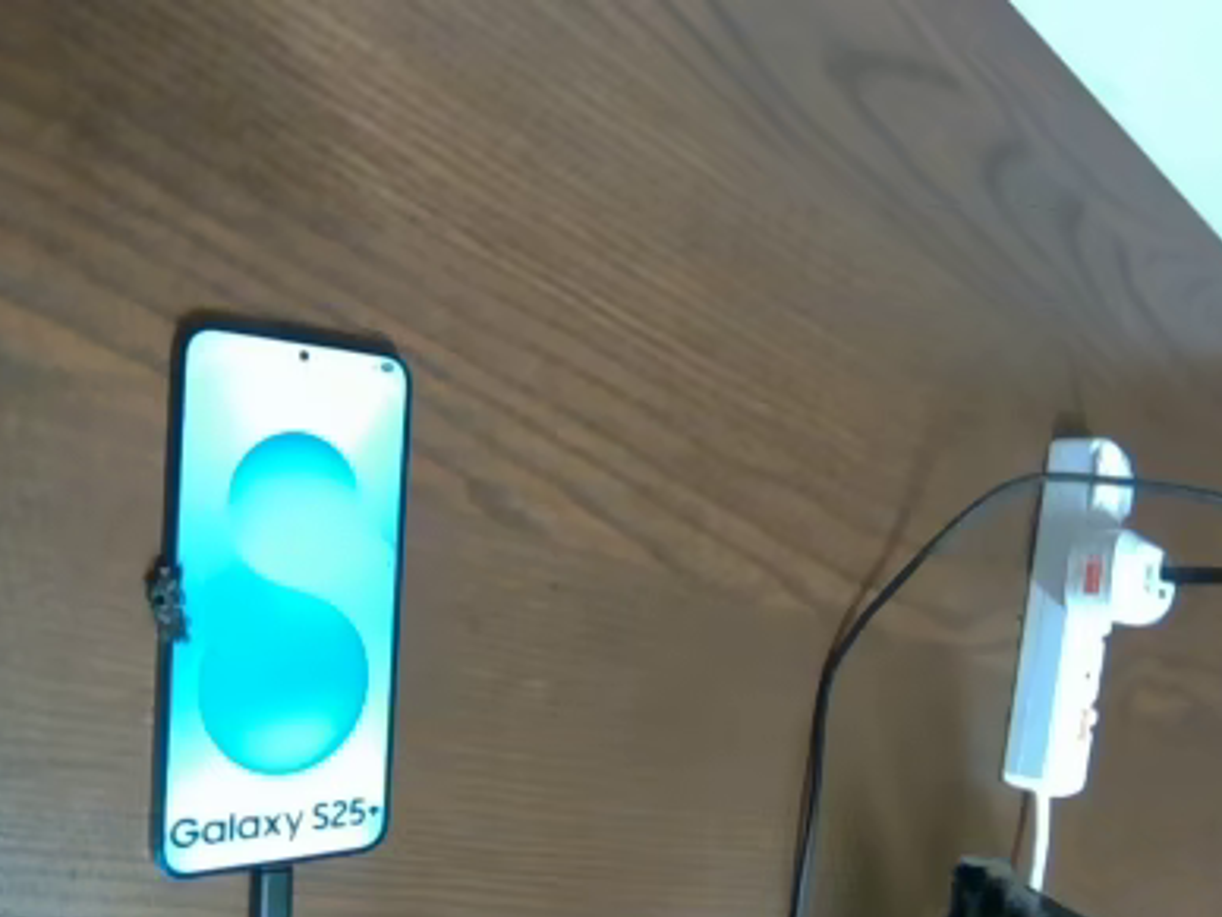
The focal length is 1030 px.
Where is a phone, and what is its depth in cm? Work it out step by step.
Location: (285, 477)
Edge pixels: (266, 860), (294, 328)
Span in the image = sqrt((294 - 266)**2 + (860 - 328)**2) = 533 px
Actual span ~ 15.8 cm
Distance = focal length * actual span / span in the image = 1030 * 15.8 / 533 = 30.5 cm
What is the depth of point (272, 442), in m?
0.297
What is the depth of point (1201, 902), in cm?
79.9
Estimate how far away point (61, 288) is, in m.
0.269
